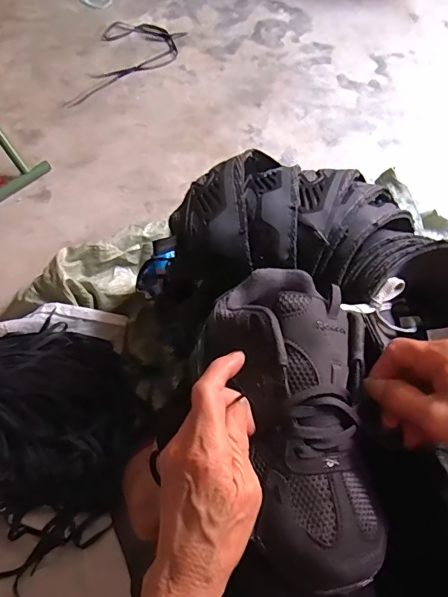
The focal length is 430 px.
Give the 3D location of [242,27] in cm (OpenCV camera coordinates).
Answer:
(5.1, -73.4, 123.2)

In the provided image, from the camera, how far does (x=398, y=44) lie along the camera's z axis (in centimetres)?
123.0

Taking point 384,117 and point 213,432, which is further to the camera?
point 384,117

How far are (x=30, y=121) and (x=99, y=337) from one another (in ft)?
2.053

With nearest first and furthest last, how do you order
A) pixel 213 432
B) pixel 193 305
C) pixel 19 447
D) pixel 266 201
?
pixel 213 432, pixel 266 201, pixel 193 305, pixel 19 447

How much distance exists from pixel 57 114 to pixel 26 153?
133 millimetres

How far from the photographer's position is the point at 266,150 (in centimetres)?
104.4

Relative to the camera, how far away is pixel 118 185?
101.3cm

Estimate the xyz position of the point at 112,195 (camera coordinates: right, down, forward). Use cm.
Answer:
(-25.4, -23.1, 100.3)

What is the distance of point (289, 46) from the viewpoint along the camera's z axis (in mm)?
1205

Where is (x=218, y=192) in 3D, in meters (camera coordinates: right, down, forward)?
(-0.006, -0.107, 0.451)

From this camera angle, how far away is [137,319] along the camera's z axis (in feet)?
2.588

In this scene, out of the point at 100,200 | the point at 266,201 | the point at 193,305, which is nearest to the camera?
the point at 266,201

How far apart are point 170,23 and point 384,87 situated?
0.600m

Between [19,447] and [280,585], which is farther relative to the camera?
[19,447]

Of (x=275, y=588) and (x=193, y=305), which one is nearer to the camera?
(x=275, y=588)

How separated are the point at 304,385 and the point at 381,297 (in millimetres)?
145

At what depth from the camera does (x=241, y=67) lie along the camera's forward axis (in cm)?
115.4

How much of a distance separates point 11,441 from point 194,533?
50.9 cm

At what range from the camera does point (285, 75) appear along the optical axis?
3.829ft

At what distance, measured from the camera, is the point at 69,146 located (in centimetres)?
106.2

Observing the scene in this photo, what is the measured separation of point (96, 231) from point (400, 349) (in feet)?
2.480

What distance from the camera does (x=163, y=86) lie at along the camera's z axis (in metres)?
1.120
